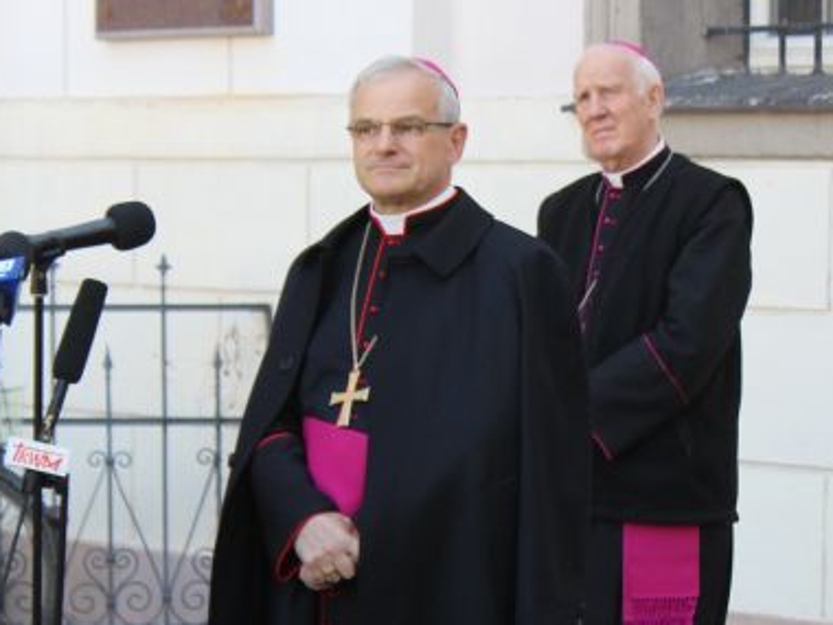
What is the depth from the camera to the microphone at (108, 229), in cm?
1031.1
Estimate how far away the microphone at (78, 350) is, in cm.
1012.0
